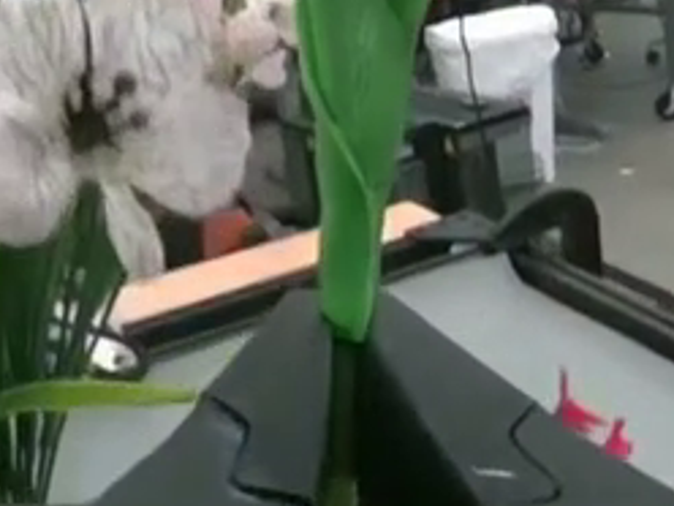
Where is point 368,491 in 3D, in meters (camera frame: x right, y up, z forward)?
(0.003, -0.025, 0.096)

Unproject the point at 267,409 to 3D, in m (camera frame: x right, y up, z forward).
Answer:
(-0.006, -0.013, 0.073)

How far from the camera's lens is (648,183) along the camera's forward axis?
9.765 feet

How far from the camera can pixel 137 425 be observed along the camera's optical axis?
0.525 m

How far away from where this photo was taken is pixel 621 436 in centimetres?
46.7

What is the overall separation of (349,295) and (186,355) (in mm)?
502

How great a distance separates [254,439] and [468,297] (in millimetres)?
558

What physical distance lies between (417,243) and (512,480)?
0.621 metres

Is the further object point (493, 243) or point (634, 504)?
point (493, 243)

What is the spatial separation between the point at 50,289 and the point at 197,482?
16.3 cm

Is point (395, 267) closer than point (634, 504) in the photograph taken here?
No

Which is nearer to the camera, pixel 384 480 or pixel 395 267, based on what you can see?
pixel 384 480

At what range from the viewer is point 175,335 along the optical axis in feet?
1.996

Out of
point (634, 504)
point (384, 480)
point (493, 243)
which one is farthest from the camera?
point (493, 243)

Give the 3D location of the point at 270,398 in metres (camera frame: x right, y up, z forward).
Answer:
(-0.006, -0.012, 0.075)

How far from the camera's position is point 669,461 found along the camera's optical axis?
0.448 meters

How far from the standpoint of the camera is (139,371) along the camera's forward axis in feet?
1.866

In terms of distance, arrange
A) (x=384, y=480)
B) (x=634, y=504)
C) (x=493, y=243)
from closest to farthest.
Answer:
1. (x=634, y=504)
2. (x=384, y=480)
3. (x=493, y=243)

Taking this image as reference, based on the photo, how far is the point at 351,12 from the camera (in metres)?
0.090

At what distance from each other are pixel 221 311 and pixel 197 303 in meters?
0.026

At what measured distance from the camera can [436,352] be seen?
0.286 feet

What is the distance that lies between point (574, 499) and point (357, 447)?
0.039 metres

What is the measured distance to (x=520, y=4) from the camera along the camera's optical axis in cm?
331.8
